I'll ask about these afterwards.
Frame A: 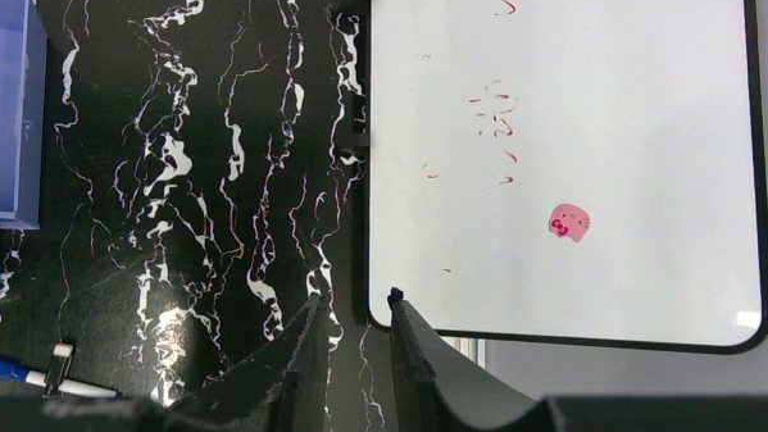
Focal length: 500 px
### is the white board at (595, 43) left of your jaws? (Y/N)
N

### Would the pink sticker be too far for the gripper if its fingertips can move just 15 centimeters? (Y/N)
Y

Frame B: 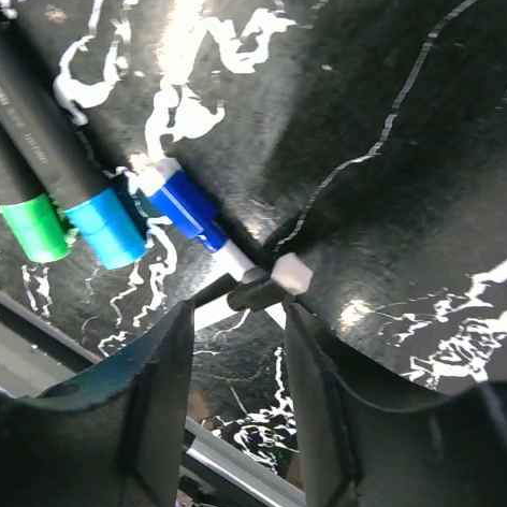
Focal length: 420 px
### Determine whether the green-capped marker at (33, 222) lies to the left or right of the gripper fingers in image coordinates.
left

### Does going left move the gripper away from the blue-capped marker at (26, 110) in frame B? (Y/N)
N

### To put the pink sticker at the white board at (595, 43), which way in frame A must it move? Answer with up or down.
up

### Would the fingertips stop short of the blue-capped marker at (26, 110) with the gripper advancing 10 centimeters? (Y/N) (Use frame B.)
N

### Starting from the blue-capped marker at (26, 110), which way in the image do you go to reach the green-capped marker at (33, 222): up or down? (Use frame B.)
down

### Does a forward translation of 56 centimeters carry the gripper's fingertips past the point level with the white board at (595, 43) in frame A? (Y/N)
Y

